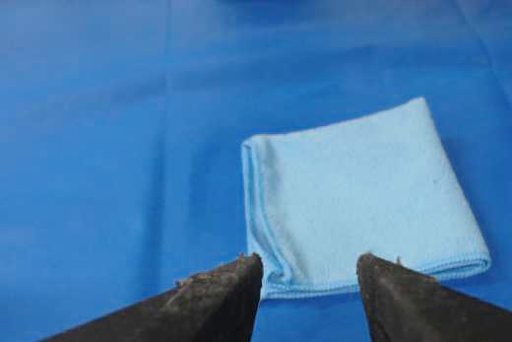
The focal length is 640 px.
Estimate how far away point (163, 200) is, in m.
0.456
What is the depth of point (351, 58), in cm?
57.0
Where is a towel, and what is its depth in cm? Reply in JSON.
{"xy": [342, 191], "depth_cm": 43.2}
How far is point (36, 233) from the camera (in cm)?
44.2
